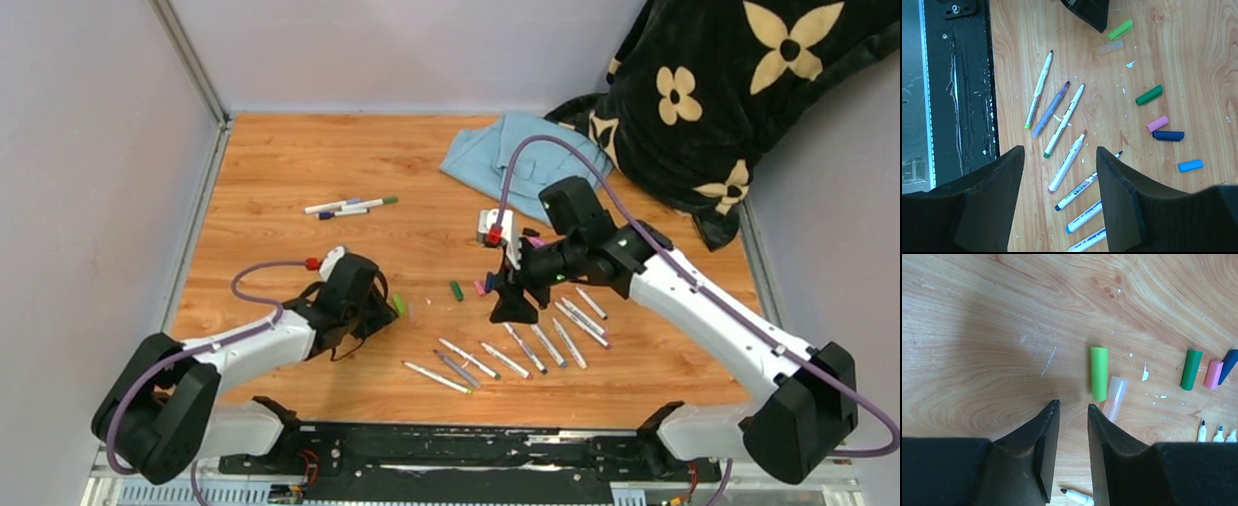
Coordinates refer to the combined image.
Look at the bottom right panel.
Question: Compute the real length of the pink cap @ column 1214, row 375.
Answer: Looks like 32 mm.

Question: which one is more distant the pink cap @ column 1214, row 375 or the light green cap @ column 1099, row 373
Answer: My answer is the pink cap.

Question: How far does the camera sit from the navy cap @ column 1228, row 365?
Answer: 227 mm or so.

